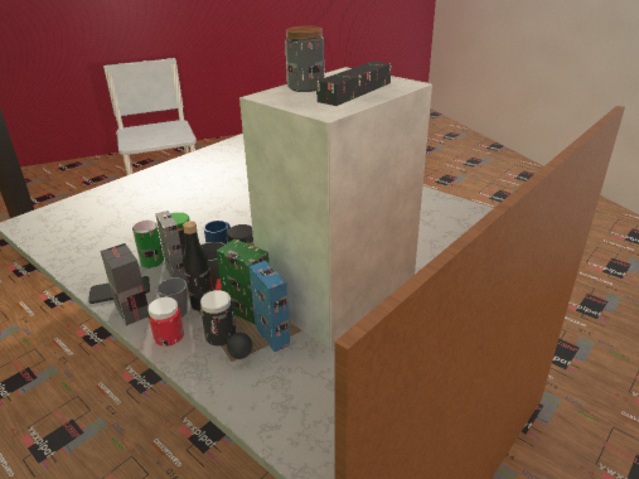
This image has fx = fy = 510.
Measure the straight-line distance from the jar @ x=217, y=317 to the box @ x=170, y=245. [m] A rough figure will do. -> around 0.3 m
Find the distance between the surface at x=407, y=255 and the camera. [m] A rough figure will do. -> around 1.3 m
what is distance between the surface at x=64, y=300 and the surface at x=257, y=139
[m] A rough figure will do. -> around 1.9 m
